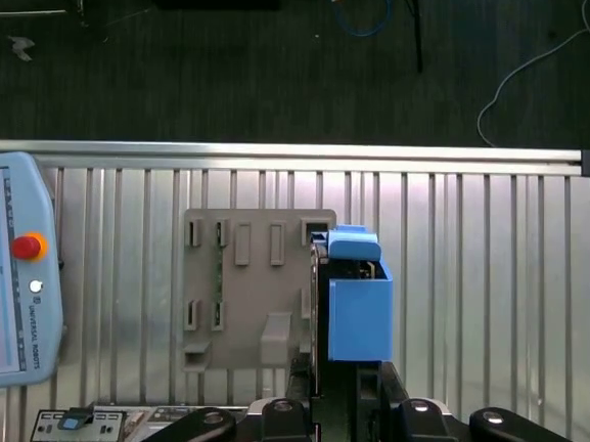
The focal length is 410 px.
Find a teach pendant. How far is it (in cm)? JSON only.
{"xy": [17, 273], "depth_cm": 50.6}
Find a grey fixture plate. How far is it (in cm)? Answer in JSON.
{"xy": [248, 282], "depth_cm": 54.8}
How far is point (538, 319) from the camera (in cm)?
57.3
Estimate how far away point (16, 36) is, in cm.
135.9
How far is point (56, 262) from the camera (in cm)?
51.0
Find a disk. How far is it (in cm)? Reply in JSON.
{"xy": [357, 304], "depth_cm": 12.2}
